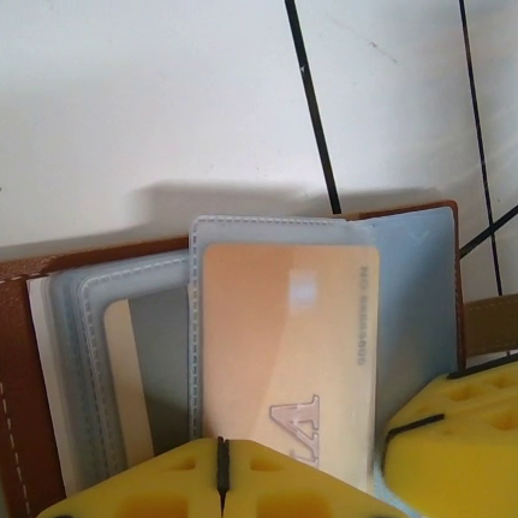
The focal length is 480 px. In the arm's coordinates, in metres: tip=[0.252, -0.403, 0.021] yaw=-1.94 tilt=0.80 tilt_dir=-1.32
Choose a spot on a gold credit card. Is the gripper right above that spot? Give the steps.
Gold credit card: at (287, 309)
Spot straight below the gripper: (179, 444)
Error right in the image: about 0.018 m
Error up in the image: about 0.029 m
Image right, in the arm's axes = (cos(yaw), sin(yaw)) = (cos(-1.94), sin(-1.94)) = (-0.361, -0.933)
Image up, in the arm's axes = (-sin(yaw), cos(yaw)) = (0.933, -0.361)
Move = error right * image right + error up * image up = 0.018 * (-0.361, -0.933) + 0.029 * (0.933, -0.361) = (0.021, -0.027) m
Target = tip + move = (0.252, -0.403) + (0.021, -0.027) = (0.273, -0.430) m
Distance to move = sqrt(0.021^2 + (-0.027)^2) = 0.034 m
Lined up (within 0.02 m)? 0.034 >= 0.02, so no
